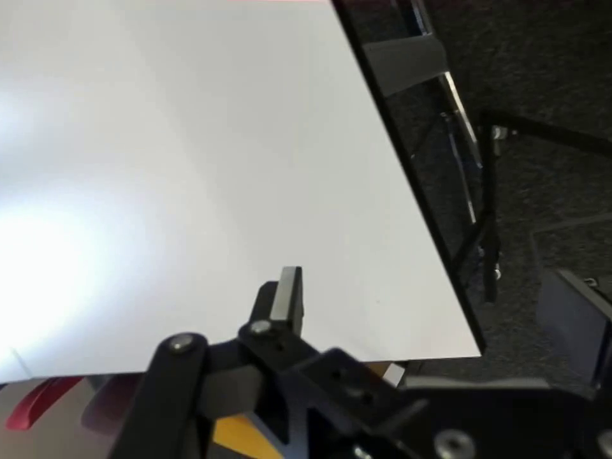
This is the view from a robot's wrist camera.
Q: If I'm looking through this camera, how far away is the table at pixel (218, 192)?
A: 25.3 inches
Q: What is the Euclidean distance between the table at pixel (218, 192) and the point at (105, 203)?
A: 11.3 inches
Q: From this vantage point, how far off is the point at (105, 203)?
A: 31.8 inches
